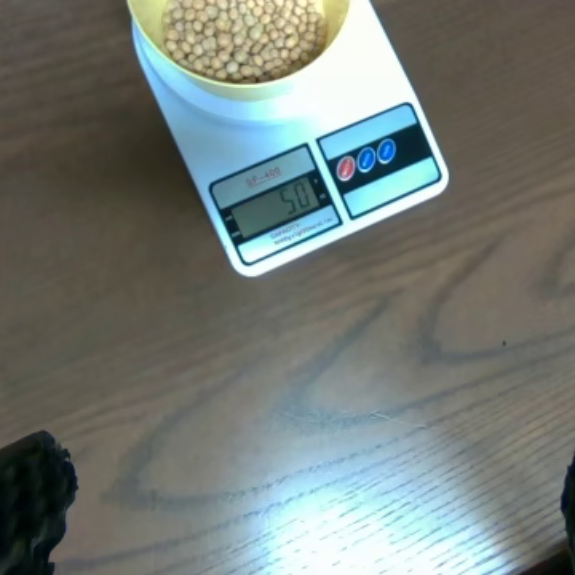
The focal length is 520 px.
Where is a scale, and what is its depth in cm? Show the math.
Pixel: (313, 160)
Edges: (182, 157), (396, 60)
Size in pixels = √((396 - 182)² + (157 - 60)²) = 235 px
True size ≈ 15.0 cm
Depth = focal length · true size / size in pixels = 520 · 15.0 / 235 = 33.2 cm
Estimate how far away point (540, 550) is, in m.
0.334
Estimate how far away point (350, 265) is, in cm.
34.1
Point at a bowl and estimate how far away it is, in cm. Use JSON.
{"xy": [150, 26], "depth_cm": 26.6}
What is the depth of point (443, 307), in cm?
34.4
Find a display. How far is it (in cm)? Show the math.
Pixel: (289, 200)
Edges: (237, 223), (314, 191)
Size in pixels = √((314 - 237)² + (223 - 191)²) = 83 px
True size ≈ 5.1 cm
Depth = focal length · true size / size in pixels = 520 · 5.1 / 83 = 32.0 cm
